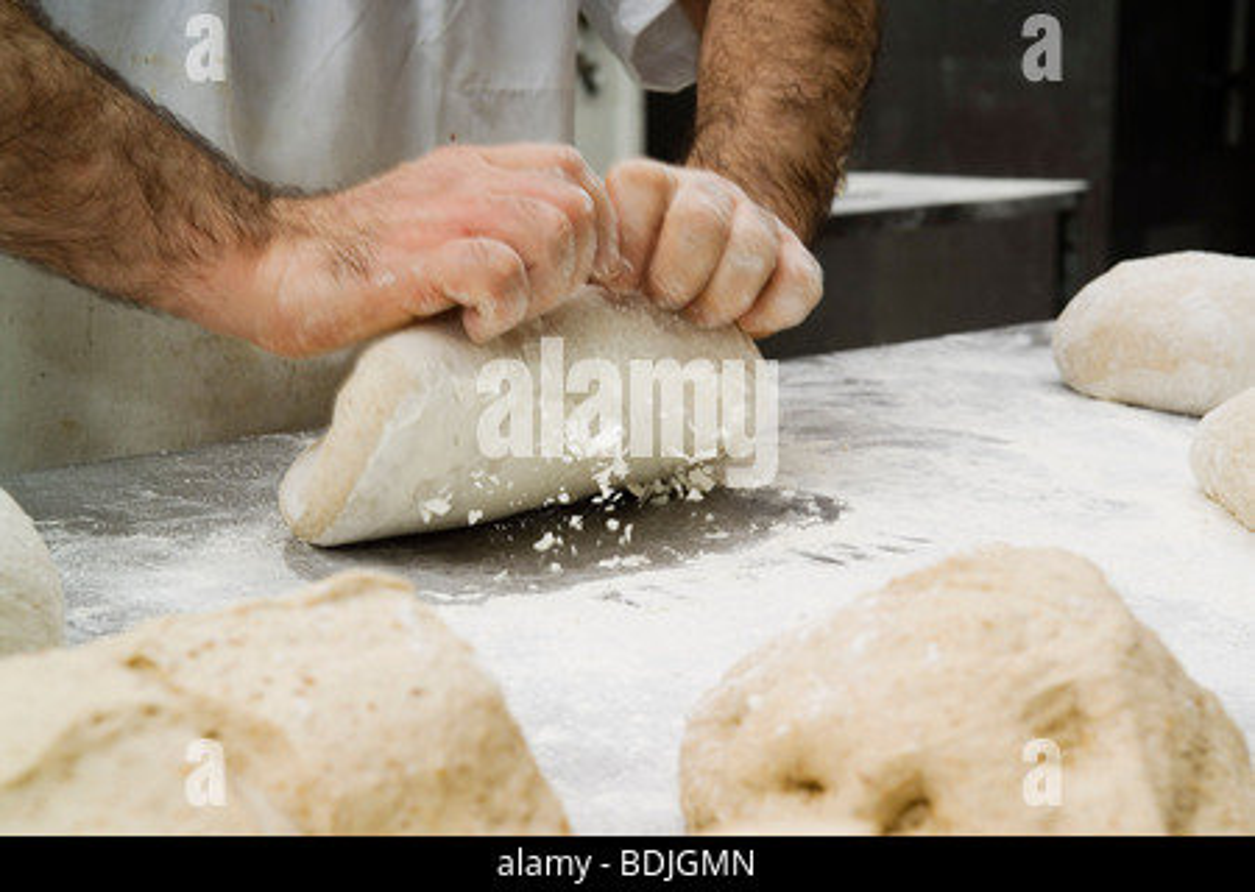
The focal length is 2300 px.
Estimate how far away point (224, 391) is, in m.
1.12
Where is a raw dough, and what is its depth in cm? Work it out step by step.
Location: (442, 416)
Edge pixels: (280, 500), (737, 333)
Apparent span = sqrt((737 - 280)^2 + (500 - 333)^2) = 487 px
Physical span: about 18.5 cm
Depth = focal length * physical span / apparent span = 2300 * 18.5 / 487 = 87.4 cm
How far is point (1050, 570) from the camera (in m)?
0.65
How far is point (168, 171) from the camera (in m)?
0.92
